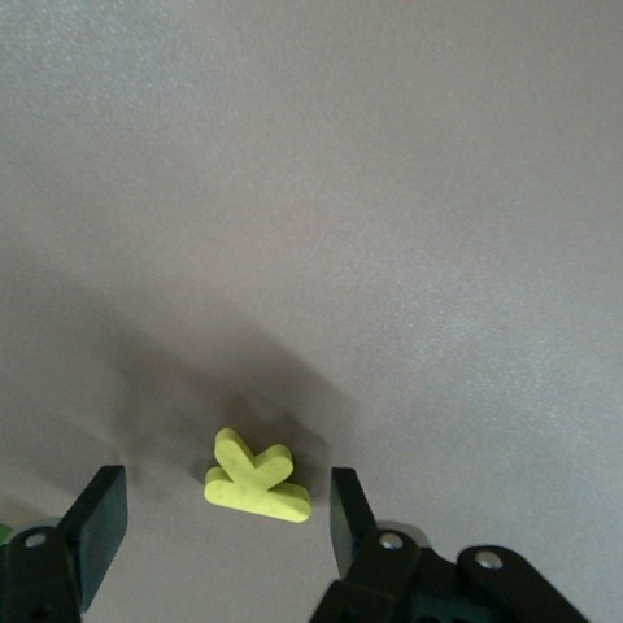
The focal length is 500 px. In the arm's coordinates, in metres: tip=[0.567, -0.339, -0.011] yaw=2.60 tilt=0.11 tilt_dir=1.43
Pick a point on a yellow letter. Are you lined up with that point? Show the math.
Yellow letter: at (255, 476)
Where the gripper would land: (226, 507)
Gap right in the picture ≈ 0.010 m
Gap up in the picture ≈ 0.016 m
Picture right, in the arm's axes = (cos(yaw), sin(yaw)) = (cos(2.60), sin(2.60)) = (-0.857, 0.516)
Picture up, in the arm's axes = (-sin(yaw), cos(yaw)) = (-0.516, -0.857)
Move = gap right × picture right + gap up × picture up = 0.010 × (-0.857, 0.516) + 0.016 × (-0.516, -0.857) = (-0.017, -0.009) m
Goal = tip + move = (0.567, -0.339) + (-0.017, -0.009) = (0.550, -0.348) m
Distance to move = √((-0.017)² + (-0.009)²) = 0.019 m
Lined up (within 0.02 m)? 0.019 < 0.02, so yes
